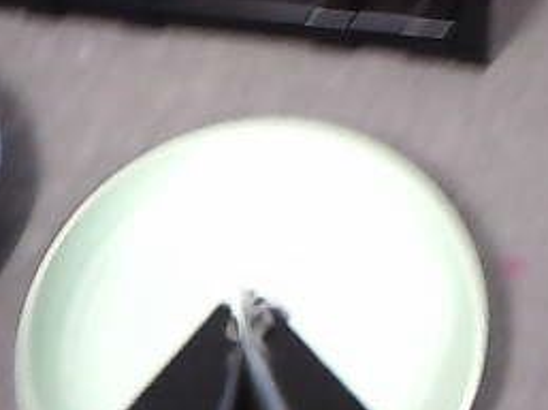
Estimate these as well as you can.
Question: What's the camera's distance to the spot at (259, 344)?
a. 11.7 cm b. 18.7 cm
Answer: a

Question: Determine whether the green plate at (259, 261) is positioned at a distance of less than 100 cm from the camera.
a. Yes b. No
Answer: a

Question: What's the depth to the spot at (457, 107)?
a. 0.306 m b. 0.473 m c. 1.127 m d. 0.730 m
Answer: b

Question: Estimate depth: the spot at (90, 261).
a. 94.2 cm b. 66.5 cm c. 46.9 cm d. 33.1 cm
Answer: c

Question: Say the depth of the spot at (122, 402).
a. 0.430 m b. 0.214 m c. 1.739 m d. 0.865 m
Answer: a

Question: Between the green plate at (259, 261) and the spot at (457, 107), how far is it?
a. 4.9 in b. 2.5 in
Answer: a

